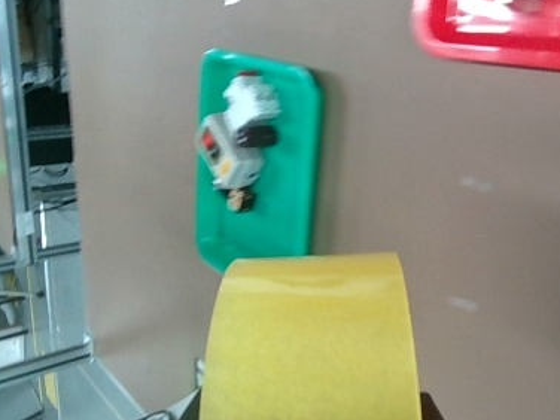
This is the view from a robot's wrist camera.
Which is further off, the tape seen at <310, 401> or point <163, 396>? point <163, 396>
Straight-line distance, the tape seen at <310, 401> to point <265, 122>, in centimetres? Leave out the unit. 68.0
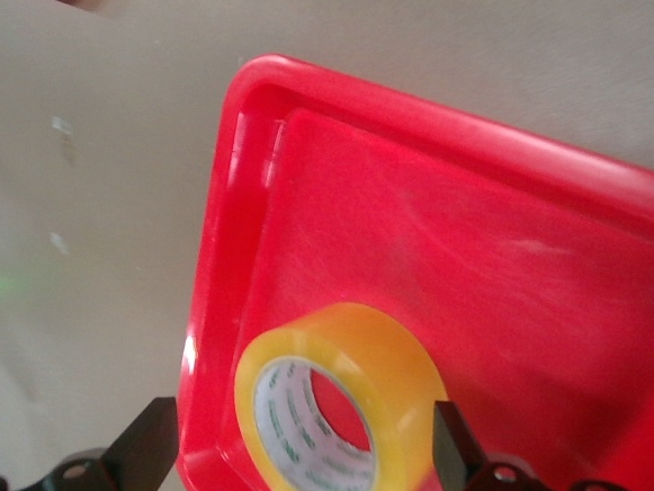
Which is further off, the red tray seen at <517, 273> or the tape seen at <337, 412>? tape
Straight-line distance, point <576, 132> to the tape seen at <337, 412>, in centimetres? Leave out the unit. 20.5
